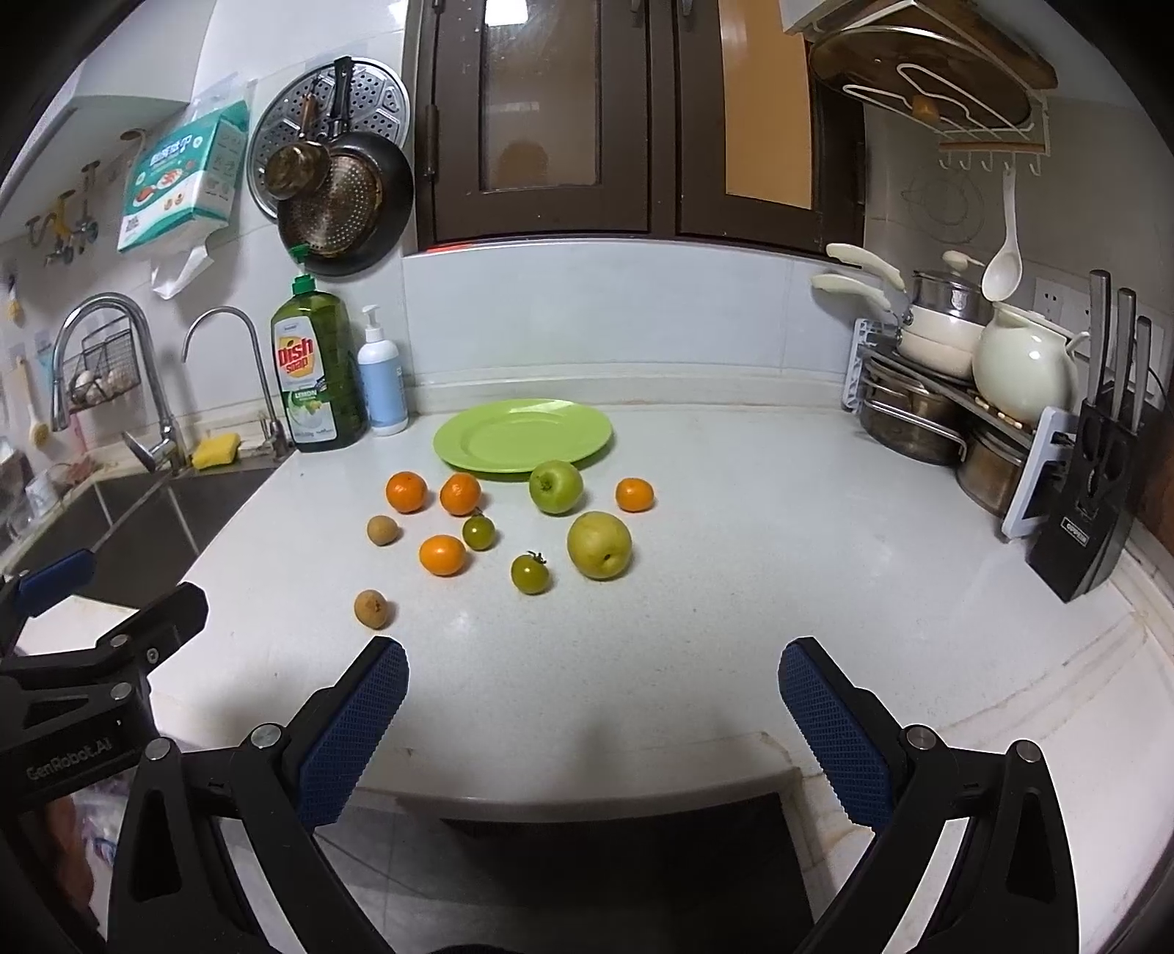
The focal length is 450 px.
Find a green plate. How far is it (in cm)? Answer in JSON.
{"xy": [519, 435], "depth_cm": 57.0}
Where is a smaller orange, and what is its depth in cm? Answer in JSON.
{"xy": [462, 492], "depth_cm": 40.6}
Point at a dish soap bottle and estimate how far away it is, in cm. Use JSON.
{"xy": [312, 326], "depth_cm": 47.0}
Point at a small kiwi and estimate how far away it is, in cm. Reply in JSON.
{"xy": [373, 610], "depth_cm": 28.9}
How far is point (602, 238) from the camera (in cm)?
60.6
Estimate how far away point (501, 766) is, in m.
0.215
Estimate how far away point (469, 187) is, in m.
0.553
